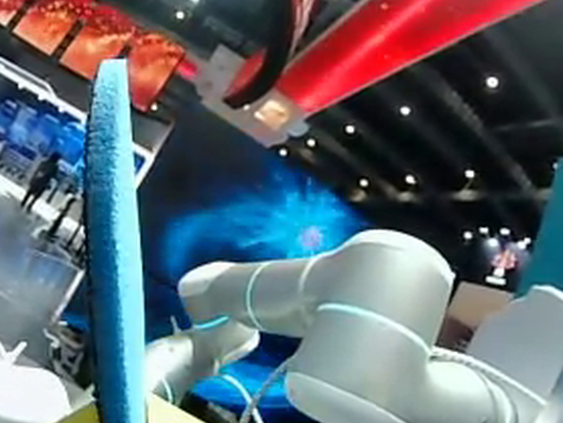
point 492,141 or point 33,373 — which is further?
point 492,141

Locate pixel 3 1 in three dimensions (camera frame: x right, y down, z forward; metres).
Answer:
(-4.405, -3.776, 5.580)

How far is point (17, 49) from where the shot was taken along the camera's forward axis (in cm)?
590.5

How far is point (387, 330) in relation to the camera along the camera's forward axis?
35.9 cm

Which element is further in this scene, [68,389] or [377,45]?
[377,45]

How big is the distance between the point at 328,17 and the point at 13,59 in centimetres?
515.9

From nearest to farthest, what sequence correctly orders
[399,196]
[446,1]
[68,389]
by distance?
1. [68,389]
2. [446,1]
3. [399,196]

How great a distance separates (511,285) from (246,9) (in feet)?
20.209

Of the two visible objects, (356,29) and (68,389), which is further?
(356,29)

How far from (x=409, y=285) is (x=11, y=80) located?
7.463 m

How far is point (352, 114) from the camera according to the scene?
7260 millimetres

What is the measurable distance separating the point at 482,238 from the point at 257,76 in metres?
5.193

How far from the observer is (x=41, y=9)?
6.004 meters

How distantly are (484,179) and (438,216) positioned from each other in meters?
1.391

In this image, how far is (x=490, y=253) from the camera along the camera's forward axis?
24.466 ft

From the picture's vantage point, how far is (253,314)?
1.869 feet

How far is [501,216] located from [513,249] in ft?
2.139

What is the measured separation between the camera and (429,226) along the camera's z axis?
8235 mm

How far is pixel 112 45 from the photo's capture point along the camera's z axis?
6.656m

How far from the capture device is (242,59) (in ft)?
24.110

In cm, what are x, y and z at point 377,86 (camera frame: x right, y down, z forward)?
(159.7, -194.1, 655.2)

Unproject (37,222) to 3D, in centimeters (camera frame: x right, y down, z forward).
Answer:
(-359.9, 13.7, 567.1)

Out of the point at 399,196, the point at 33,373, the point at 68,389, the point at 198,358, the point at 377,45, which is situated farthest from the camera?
the point at 399,196
